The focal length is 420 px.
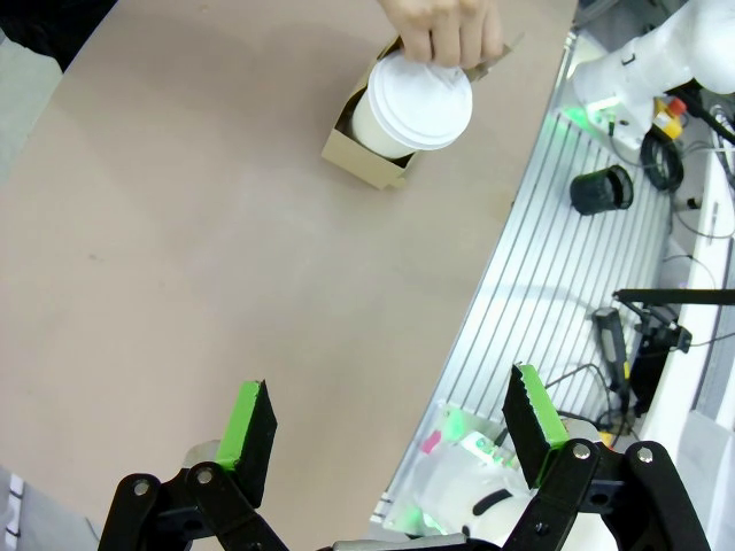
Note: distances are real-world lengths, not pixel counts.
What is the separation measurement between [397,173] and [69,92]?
42.8cm

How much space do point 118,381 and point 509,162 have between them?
568 mm

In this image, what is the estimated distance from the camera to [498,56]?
0.29 metres

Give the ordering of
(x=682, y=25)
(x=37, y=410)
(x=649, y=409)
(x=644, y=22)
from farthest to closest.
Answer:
(x=644, y=22)
(x=649, y=409)
(x=682, y=25)
(x=37, y=410)

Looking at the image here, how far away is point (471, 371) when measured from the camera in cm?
66.8

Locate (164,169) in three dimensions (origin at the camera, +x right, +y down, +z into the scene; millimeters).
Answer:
(-231, -128, 427)

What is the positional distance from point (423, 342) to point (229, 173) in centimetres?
30.3

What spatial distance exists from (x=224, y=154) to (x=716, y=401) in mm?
1091

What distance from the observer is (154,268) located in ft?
1.39

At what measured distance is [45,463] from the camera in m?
0.38

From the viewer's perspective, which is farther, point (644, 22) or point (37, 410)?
point (644, 22)

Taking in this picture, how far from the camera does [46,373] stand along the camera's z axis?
0.39m

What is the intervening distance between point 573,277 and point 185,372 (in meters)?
0.67

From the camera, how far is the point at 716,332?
708 millimetres

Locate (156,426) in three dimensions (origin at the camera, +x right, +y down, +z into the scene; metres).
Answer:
(-0.245, 0.168, 0.422)

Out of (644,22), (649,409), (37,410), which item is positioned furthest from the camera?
(644,22)

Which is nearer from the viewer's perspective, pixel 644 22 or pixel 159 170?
pixel 159 170

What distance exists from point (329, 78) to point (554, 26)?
41.7cm

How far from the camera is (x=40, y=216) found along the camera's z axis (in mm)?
387

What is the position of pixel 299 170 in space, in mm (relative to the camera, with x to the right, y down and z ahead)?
(-78, -128, 464)

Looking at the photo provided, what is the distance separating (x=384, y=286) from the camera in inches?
19.21

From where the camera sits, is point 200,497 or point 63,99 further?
point 63,99

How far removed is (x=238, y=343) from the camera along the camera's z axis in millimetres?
448
